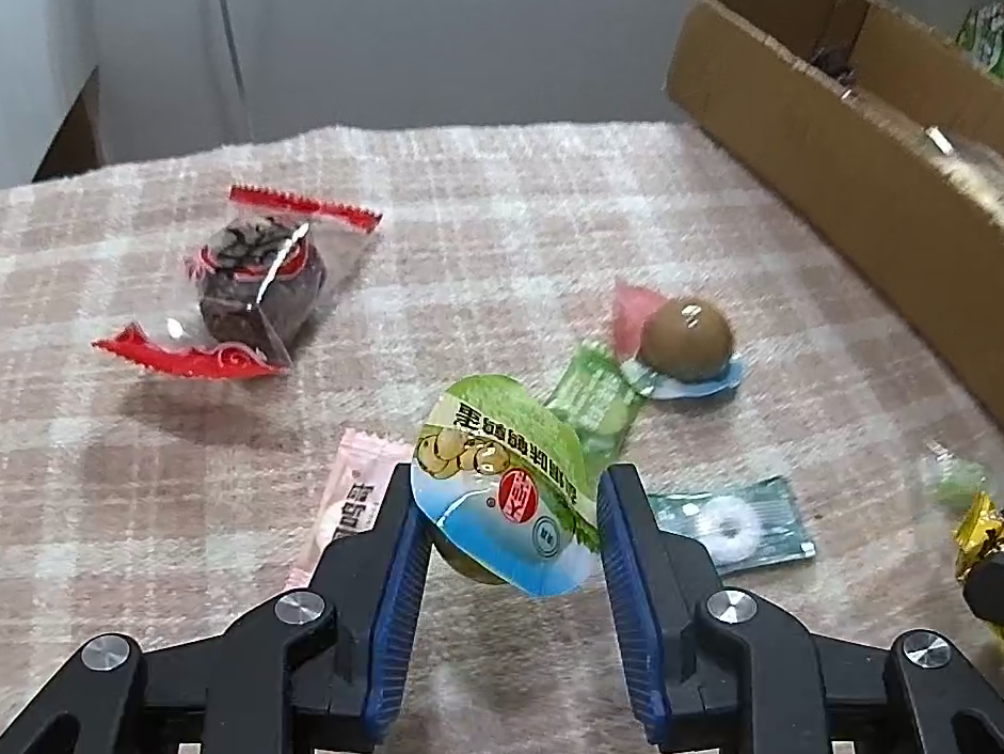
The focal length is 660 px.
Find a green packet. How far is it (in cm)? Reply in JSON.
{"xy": [502, 478], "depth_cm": 10.0}
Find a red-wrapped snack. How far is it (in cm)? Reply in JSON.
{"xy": [282, 252], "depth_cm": 16.9}
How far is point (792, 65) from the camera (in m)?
0.219
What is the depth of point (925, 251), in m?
0.198
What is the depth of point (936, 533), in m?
0.161
